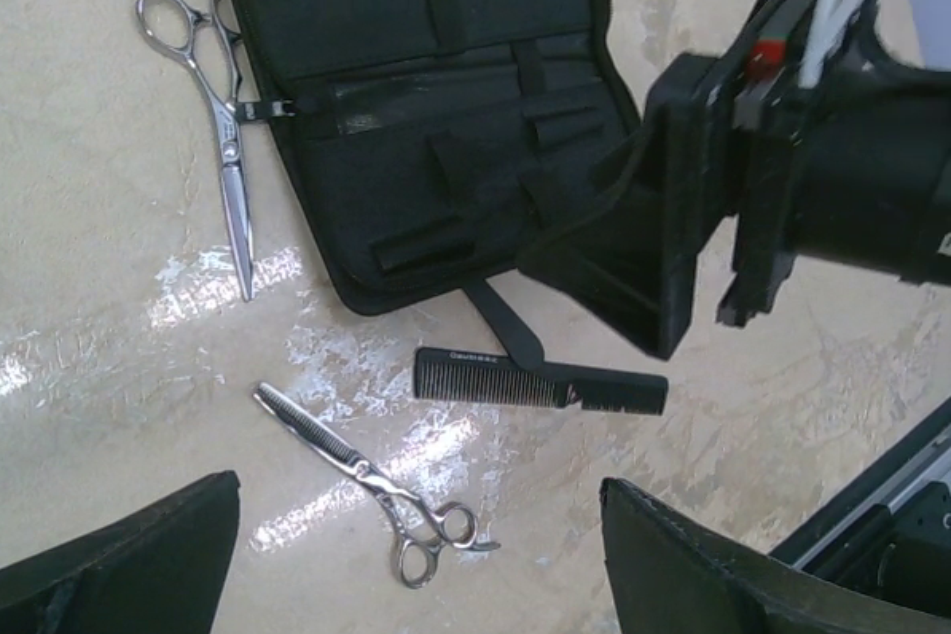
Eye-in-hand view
Input: Tell me how far the end effector's fingertips are from the black case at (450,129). Roughly is fine. Spell it out.
Output: Ten inches
Input: What's the spacing between the jaw tips and the scissors at (305,426)? Roughly is fine. Spell it out.
Output: Seven inches
